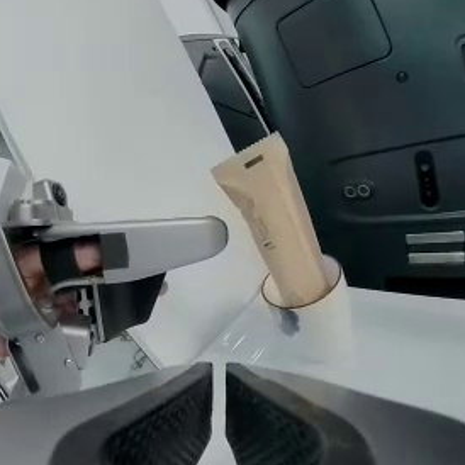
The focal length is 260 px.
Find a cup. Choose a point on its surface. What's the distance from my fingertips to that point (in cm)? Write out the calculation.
Where the fingertips would meet: at (202, 358), depth ≈ 10.7 cm
Cup: at (309, 301), depth ≈ 20.6 cm
Ahead = object depth - fingertip depth = 20.6 - 10.7 = 9.9 cm
Right of the fingertips ≈ 8.4 cm
Down from the fingertips ≈ 0.1 cm
Straight-line distance = √(ahead² + right² + down²) = √(9.9² + 8.4² + 0.1²) = 13.0 cm
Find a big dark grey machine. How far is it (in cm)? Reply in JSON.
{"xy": [420, 56], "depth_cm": 24.6}
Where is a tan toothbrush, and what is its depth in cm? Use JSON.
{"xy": [275, 223], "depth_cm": 16.4}
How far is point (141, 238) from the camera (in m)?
0.141
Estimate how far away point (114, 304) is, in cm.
18.5
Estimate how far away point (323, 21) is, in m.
0.297
